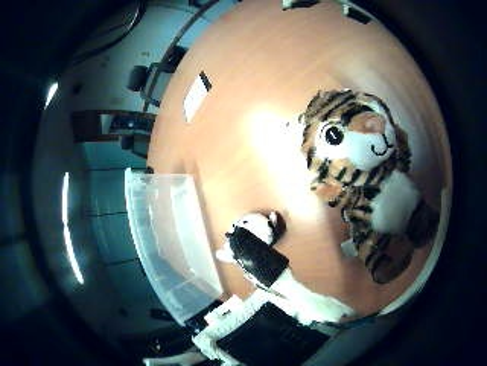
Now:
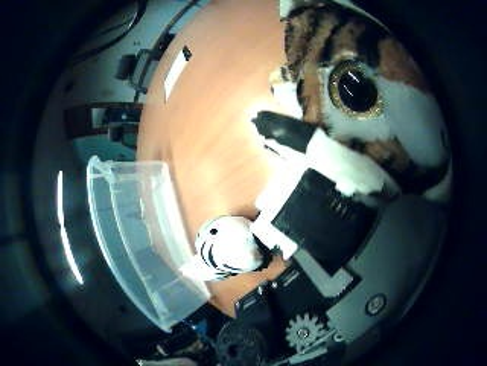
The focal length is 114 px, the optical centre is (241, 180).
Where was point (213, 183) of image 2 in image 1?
[238, 194]
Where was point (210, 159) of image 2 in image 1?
[235, 176]
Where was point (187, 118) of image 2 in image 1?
[213, 142]
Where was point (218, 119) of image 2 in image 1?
[242, 149]
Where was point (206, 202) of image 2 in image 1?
[230, 207]
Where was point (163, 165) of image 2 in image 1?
[189, 178]
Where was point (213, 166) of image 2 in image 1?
[238, 182]
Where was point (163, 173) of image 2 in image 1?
[188, 184]
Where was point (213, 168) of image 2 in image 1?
[238, 183]
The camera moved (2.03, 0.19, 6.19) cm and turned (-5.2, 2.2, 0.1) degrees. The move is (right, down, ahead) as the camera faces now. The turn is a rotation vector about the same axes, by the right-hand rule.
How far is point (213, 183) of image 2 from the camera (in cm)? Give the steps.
In image 1: (238, 194)
Lens distortion: small
With the camera's turn undone = (238, 194) rotated by (5.2, -2.2, -0.1) degrees = (234, 184)
Parallax in x = 234 - 213 = 21 px
Pixels from centre = 234 - 241 = -7 px
Depth = (focal length × move right - pixels from centre × move ahead) / parallax = (114 × 2.03 - (-7) × 6.19) / 21 = (231.42 - (-43.33)) / 21 = 274.75 / 21 = 13.1 cm
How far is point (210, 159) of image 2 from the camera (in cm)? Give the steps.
In image 1: (235, 176)
Lens distortion: small
With the camera's turn undone = (235, 176) rotated by (5.2, -2.2, -0.1) degrees = (231, 166)
Parallax in x = 231 - 210 = 21 px
Pixels from centre = 231 - 241 = -10 px
Depth = (focal length × move right - pixels from centre × move ahead) / parallax = (114 × 2.03 - (-10) × 6.19) / 21 = (231.42 - (-61.9)) / 21 = 293.32 / 21 = 14.0 cm
